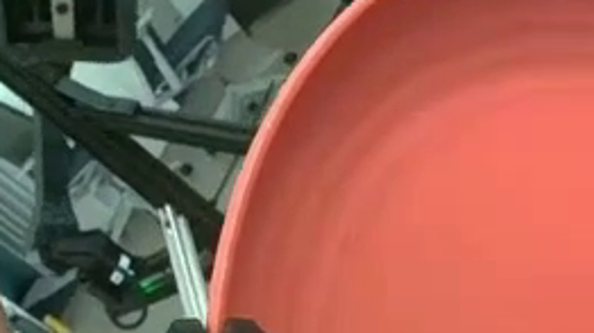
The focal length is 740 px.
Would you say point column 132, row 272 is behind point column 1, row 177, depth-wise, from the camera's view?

Nope.

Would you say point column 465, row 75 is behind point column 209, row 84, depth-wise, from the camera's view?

Nope.

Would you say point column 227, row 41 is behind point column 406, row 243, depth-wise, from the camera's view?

Yep.

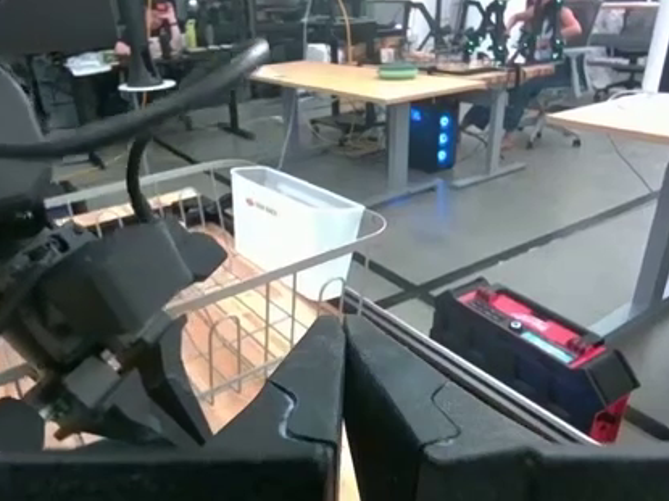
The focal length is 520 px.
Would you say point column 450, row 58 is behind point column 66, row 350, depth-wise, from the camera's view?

Yep.

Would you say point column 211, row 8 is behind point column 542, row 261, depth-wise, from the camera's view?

Yep.

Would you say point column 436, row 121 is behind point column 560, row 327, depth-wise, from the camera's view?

Yep.

